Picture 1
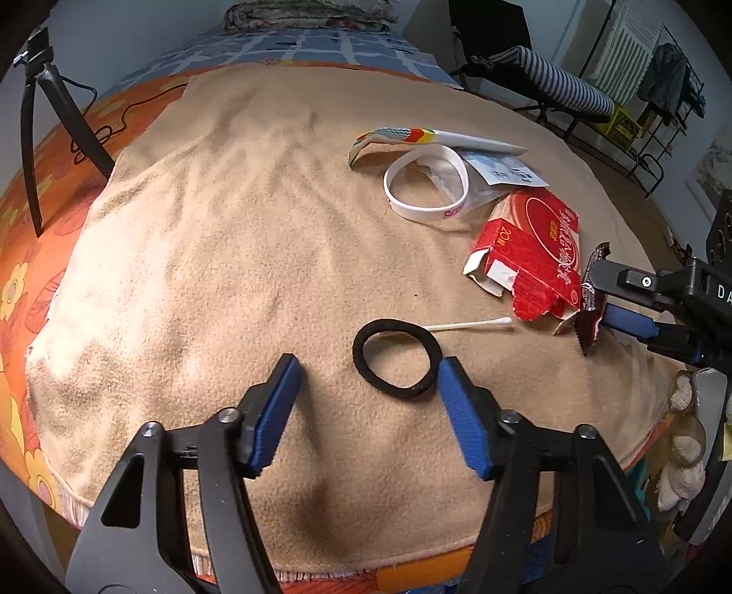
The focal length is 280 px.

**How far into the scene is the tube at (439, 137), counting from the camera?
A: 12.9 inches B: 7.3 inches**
B

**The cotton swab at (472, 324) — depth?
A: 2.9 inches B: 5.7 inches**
B

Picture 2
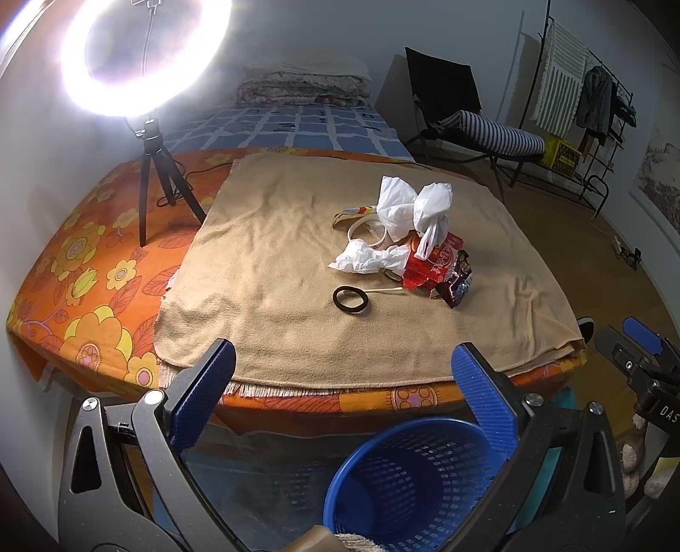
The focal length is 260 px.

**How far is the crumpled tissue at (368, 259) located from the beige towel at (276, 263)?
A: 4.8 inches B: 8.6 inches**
A

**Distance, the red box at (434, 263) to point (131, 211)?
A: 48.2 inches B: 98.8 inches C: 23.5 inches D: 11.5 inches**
C

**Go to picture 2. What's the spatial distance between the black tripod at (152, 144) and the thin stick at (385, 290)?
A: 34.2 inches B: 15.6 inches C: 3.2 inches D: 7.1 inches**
B

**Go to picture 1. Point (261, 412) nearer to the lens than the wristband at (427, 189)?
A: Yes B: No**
A

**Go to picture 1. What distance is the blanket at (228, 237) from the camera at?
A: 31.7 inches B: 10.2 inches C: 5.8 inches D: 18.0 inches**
C

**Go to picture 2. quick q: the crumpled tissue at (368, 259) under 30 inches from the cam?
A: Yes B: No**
A

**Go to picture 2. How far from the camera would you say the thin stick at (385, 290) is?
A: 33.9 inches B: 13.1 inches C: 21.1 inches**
B

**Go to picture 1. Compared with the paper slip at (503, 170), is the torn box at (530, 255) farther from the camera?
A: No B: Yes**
A

